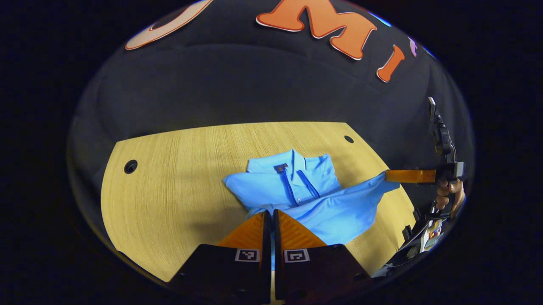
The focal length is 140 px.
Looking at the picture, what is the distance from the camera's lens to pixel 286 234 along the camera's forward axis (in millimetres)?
95

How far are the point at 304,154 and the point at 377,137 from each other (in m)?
0.658

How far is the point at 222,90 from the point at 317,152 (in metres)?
0.375

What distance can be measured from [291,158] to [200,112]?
317 millimetres

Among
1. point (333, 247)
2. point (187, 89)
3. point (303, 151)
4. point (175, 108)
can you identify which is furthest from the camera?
point (303, 151)

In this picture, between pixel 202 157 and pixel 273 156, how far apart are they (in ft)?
0.672

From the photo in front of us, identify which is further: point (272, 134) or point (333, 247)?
point (272, 134)

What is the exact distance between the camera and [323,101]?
438mm

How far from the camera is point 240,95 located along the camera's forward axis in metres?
0.334

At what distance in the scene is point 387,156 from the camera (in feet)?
2.320

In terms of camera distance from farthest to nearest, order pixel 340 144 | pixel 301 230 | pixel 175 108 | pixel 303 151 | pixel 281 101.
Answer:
pixel 340 144, pixel 303 151, pixel 281 101, pixel 175 108, pixel 301 230

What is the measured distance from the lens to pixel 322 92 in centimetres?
39.1

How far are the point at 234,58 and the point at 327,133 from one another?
0.506 meters

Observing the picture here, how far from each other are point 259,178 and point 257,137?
195 millimetres

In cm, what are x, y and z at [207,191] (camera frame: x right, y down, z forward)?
(-14.9, 9.5, 28.2)

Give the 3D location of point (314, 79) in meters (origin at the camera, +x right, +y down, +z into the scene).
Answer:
(0.130, -0.263, 0.335)

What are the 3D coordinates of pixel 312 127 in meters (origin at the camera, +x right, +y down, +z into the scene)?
(0.189, -0.147, 0.581)

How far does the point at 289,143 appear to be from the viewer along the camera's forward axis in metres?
0.467

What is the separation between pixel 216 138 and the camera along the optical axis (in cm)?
41.7

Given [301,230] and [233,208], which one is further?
[233,208]

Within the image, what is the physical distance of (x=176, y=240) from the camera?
0.173 meters

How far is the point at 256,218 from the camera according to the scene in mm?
121

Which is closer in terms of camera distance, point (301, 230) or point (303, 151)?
point (301, 230)
